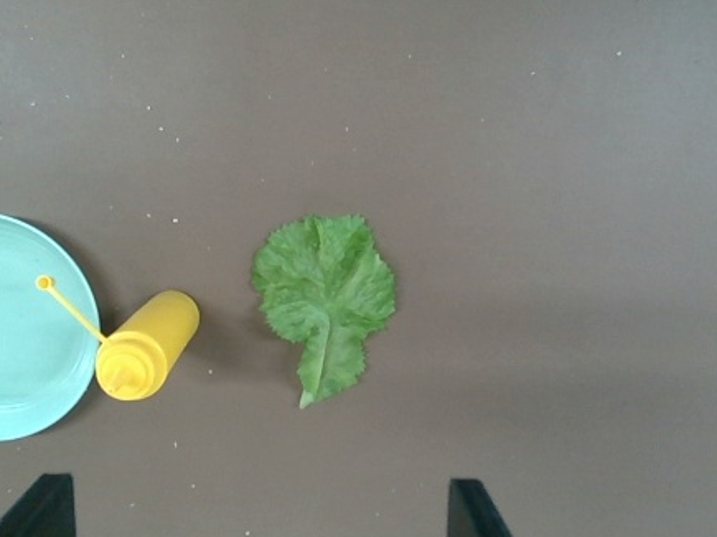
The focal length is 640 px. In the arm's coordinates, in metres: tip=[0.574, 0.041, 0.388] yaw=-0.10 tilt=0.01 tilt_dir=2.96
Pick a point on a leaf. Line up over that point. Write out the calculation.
Leaf: pixel (325, 284)
Where the gripper would land: (297, 280)
Offset right in the image ≈ 0.023 m
Offset up in the image ≈ -0.003 m
Image right, in the arm's axes = (cos(yaw), sin(yaw)) = (cos(-0.10), sin(-0.10)) = (0.995, -0.100)
Image up, in the arm's axes = (-sin(yaw), cos(yaw)) = (0.100, 0.995)
Move = offset right × image right + offset up × image up = 0.023 × (0.995, -0.100) + (-0.003) × (0.100, 0.995) = (0.023, -0.005) m
New position = tip + move = (0.574, 0.041) + (0.023, -0.005) = (0.597, 0.036) m
Length of the move = √(0.023² + (-0.005)²) = 0.024 m
Lined up before moving (within 0.02 m)? 0.024 ≥ 0.02, so no
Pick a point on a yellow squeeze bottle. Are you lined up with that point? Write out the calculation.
Yellow squeeze bottle: pixel (137, 356)
Where the gripper would land: (297, 280)
Offset right in the image ≈ -0.100 m
Offset up in the image ≈ -0.027 m
Image right, in the arm's axes = (cos(yaw), sin(yaw)) = (cos(-0.10), sin(-0.10)) = (0.995, -0.100)
Image up, in the arm's axes = (-sin(yaw), cos(yaw)) = (0.100, 0.995)
Move = offset right × image right + offset up × image up = -0.100 × (0.995, -0.100) + (-0.027) × (0.100, 0.995) = (-0.102, -0.017) m
New position = tip + move = (0.574, 0.041) + (-0.102, -0.017) = (0.472, 0.024) m
Length of the move = √((-0.102)² + (-0.017)²) = 0.103 m
Lined up (within 0.02 m)? 0.103 ≥ 0.02, so no
